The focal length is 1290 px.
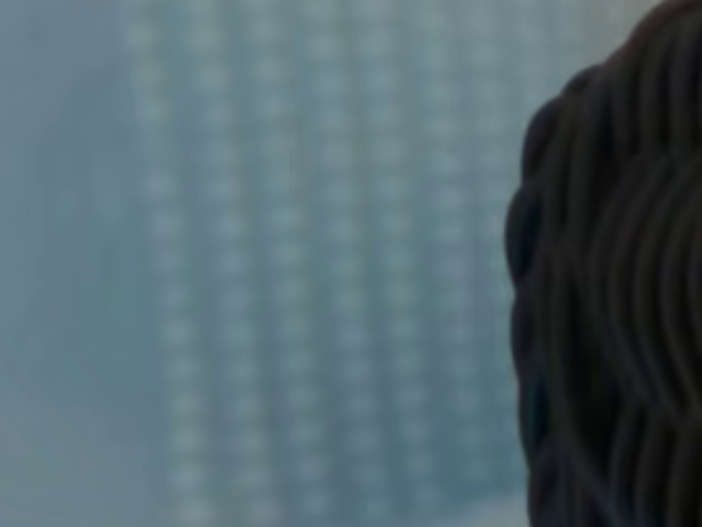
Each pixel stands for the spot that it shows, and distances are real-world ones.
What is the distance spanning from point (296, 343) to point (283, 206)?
0.027 metres

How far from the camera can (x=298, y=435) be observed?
25.6 centimetres

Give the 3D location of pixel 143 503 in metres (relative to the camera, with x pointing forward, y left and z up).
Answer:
(0.247, 0.040, -0.046)

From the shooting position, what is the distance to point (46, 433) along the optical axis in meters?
0.240

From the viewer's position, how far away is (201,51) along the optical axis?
0.244 meters

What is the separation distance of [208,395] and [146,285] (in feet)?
0.082

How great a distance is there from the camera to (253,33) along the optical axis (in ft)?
0.809

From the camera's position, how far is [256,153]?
0.817 feet

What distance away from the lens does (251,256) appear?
0.824 ft

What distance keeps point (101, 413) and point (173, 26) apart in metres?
0.075

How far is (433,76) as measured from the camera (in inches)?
9.97

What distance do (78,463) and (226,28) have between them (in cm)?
8.7

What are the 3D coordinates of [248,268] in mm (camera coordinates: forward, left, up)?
(252, 20, -1)

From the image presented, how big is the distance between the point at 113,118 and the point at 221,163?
0.022 meters

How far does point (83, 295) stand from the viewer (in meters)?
0.243

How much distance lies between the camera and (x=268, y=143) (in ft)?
0.818

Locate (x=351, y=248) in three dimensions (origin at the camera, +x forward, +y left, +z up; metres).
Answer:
(0.253, 0.000, 0.003)

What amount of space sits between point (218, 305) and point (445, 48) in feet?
0.221
